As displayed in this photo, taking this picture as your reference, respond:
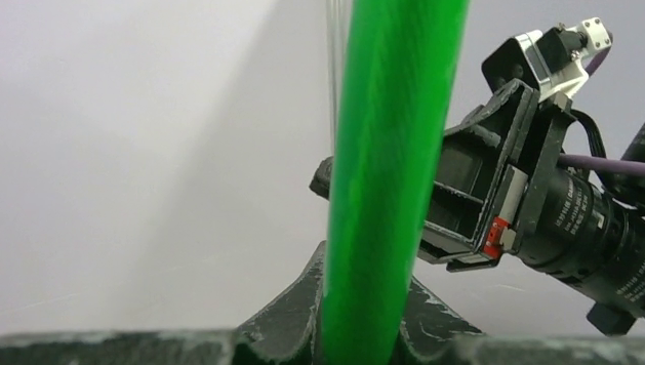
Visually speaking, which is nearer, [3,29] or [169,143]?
[3,29]

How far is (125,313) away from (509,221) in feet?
1.967

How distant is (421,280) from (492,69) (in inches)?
24.89

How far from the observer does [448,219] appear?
21.1 cm

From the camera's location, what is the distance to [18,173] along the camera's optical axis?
557 mm

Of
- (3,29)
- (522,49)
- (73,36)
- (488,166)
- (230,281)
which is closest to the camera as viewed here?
(488,166)

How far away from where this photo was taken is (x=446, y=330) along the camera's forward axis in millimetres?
74

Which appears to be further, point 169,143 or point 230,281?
point 230,281

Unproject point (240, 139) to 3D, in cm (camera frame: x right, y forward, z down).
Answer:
(-13.7, 77.6, -7.2)

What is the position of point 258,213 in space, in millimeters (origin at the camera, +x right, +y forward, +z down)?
(-112, 810, 56)

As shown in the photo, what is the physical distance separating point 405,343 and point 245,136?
28.96 inches

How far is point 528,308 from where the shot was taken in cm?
70.6

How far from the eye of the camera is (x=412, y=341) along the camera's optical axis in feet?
0.224

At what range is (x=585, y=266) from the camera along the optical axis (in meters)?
0.222

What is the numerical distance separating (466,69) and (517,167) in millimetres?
584

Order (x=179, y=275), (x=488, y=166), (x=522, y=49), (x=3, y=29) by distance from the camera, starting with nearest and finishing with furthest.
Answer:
1. (x=488, y=166)
2. (x=522, y=49)
3. (x=3, y=29)
4. (x=179, y=275)

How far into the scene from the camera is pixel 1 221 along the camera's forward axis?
0.547m

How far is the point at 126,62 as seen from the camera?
636mm

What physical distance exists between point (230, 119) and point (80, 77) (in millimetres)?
226

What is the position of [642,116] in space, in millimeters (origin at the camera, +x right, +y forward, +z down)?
(454, 586, -95)

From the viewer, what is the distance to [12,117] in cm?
55.0

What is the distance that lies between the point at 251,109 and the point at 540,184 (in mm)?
638

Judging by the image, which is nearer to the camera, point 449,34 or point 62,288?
point 449,34
